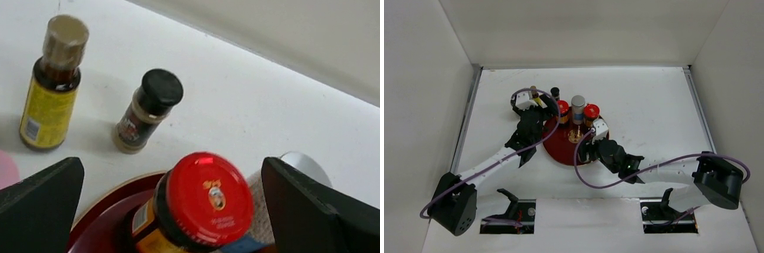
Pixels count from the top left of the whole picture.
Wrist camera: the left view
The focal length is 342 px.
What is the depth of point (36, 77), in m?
0.26
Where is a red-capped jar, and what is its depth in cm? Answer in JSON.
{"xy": [204, 201], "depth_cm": 22.7}
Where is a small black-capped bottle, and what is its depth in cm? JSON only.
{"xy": [146, 109], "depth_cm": 31.8}
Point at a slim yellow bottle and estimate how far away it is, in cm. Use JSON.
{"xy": [53, 88], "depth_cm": 26.0}
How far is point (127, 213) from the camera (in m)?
0.32
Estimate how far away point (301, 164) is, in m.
0.27
